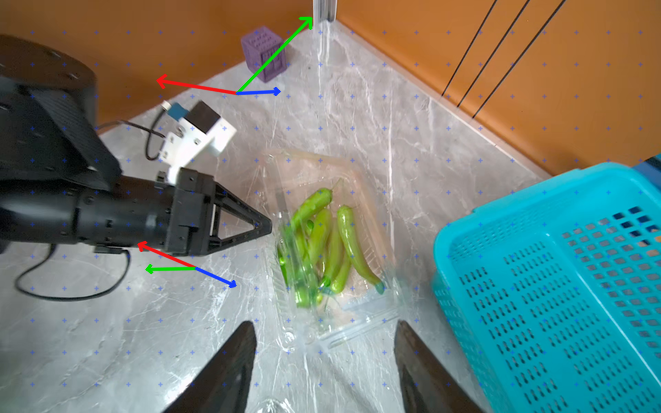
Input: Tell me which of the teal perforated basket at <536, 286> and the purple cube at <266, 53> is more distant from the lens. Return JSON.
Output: {"estimate": "purple cube"}
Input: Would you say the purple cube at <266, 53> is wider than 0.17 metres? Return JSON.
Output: {"estimate": false}
